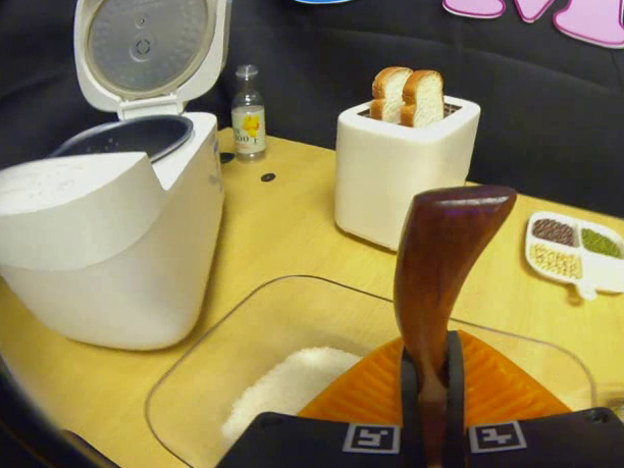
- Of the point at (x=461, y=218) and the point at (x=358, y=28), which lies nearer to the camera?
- The point at (x=461, y=218), it seems.
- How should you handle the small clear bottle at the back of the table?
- Grip gently and keep it upright
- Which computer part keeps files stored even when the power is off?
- The storage drive, such as an SSD
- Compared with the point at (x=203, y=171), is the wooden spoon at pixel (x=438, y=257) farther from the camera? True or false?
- False.
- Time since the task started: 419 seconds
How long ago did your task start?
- Your task started 419 seconds ago.
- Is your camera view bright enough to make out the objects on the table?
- Yes, the table is well lit and the objects on it are easy to make out.
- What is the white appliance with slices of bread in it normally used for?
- It is normally used for toasting bread.
